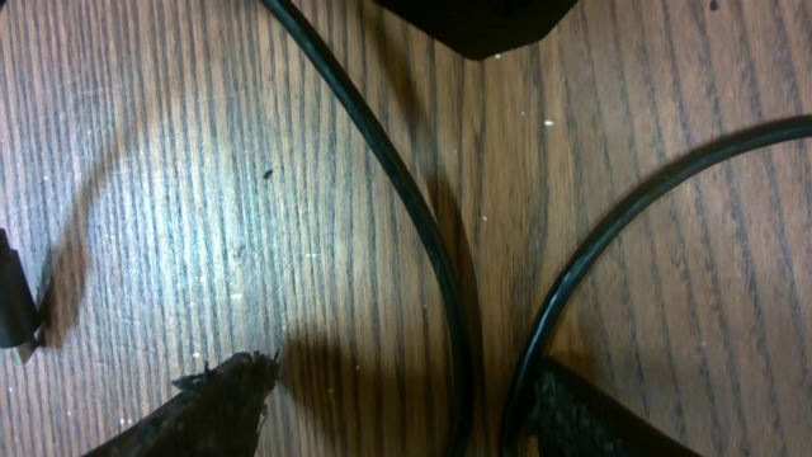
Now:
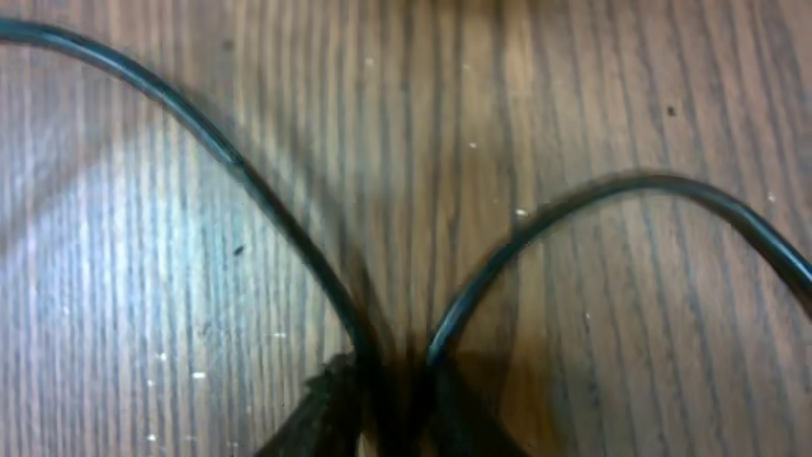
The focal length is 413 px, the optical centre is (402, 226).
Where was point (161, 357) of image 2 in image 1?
[200, 279]
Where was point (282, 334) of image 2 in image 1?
[313, 254]
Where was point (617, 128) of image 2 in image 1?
[651, 30]
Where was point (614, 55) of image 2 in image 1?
out of view
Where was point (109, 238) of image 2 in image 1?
[147, 167]
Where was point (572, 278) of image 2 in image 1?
[603, 189]
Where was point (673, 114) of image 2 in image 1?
[714, 10]
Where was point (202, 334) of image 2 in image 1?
[237, 256]
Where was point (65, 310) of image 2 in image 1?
[111, 237]
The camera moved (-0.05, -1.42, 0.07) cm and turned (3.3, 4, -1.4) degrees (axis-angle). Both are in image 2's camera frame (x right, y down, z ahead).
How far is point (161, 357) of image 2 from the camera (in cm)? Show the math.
In image 1: (200, 279)
Lens distortion: small
Corrected for the turn = (200, 279) rotated by (-3.3, -4, 1.4) degrees = (159, 300)
Parallax in y = 300 - 357 = -57 px
Pixels from centre = 300 - 226 = 74 px
Depth = (focal length · move down - pixels from centre · move ahead) / parallax = (413 · (-1.42) - 74 · 0.07) / (-57) = (-586.46 - 5.18) / (-57) = -591.64 / (-57) = 10.4 cm
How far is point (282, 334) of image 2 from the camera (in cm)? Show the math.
In image 1: (313, 254)
Lens distortion: small
Corrected for the turn = (313, 254) rotated by (-3.3, -4, 1.4) degrees = (281, 276)
Parallax in y = 276 - 334 = -58 px
Pixels from centre = 276 - 226 = 50 px
Depth = (focal length · move down - pixels from centre · move ahead) / parallax = (413 · (-1.42) - 50 · 0.07) / (-58) = (-586.46 - 3.5) / (-58) = -589.96 / (-58) = 10.2 cm
